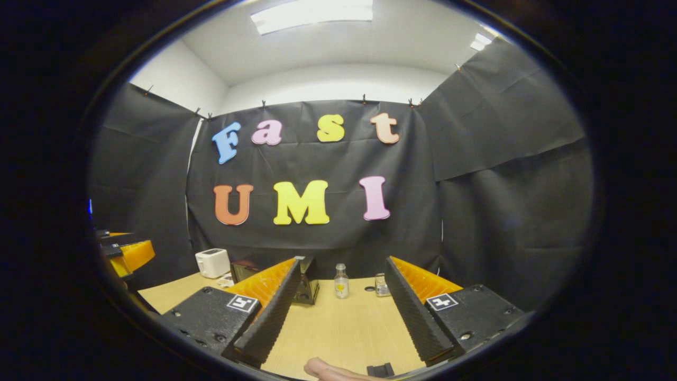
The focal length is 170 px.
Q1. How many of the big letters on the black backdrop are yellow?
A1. Two

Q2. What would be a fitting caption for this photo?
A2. A fisheye view from a gripper over a wooden table, facing a black backdrop with colourful letters spelling "Fast UMI".

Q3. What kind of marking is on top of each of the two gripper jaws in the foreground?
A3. Each has a square black-and-white tag with a blocky pattern.

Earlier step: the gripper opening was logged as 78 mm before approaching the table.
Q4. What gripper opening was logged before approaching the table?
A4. 78 mm

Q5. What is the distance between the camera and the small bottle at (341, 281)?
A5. 25.3 inches

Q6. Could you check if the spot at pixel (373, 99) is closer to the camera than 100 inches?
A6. yes

